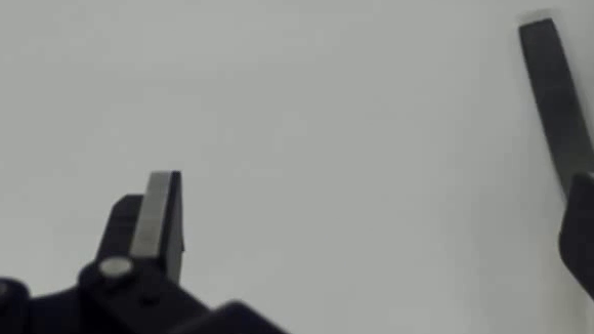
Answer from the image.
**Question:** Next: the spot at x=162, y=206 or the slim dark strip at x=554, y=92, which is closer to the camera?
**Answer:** The spot at x=162, y=206 is closer.

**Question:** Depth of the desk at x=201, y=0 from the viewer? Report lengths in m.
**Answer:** The depth is 0.23 m.

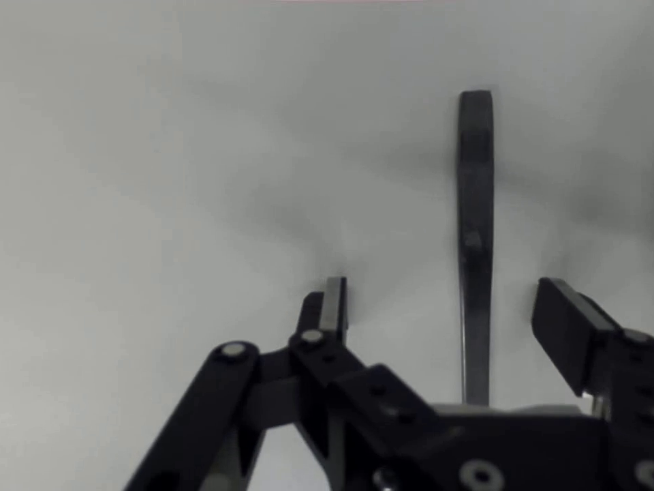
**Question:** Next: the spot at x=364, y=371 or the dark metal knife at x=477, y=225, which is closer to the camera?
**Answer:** The spot at x=364, y=371 is closer.

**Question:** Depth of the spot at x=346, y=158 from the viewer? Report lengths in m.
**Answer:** The depth is 0.16 m.

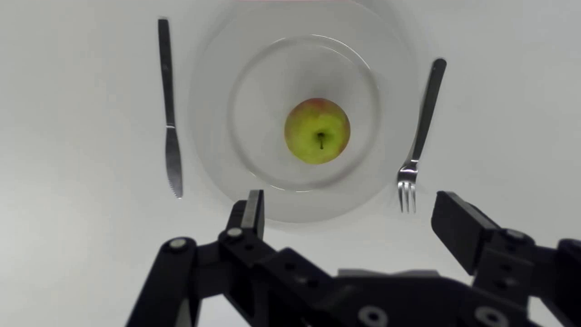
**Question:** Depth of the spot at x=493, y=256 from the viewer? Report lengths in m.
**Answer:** The depth is 0.09 m.

